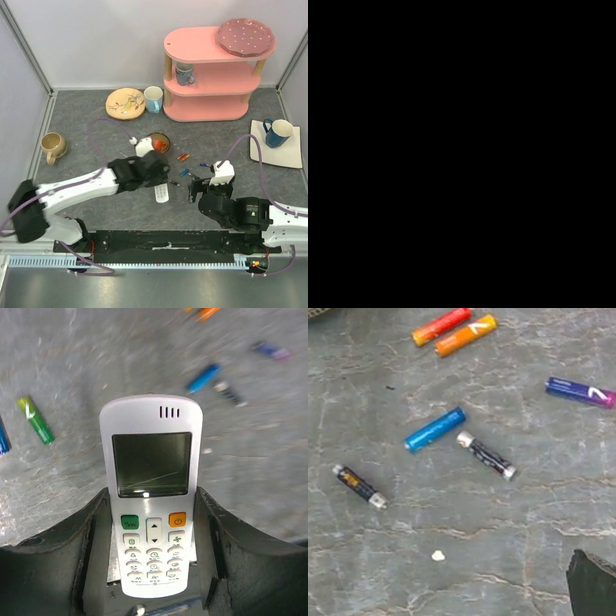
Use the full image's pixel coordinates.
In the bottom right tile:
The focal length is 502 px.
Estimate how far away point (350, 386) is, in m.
0.346
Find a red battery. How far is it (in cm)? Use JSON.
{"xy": [442, 324], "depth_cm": 33.8}
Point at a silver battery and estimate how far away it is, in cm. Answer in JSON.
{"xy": [485, 454], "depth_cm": 30.7}
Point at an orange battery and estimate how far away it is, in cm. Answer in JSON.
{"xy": [465, 334], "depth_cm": 33.3}
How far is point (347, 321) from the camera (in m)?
0.362
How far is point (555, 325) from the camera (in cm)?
33.5
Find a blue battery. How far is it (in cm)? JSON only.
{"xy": [435, 428], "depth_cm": 31.7}
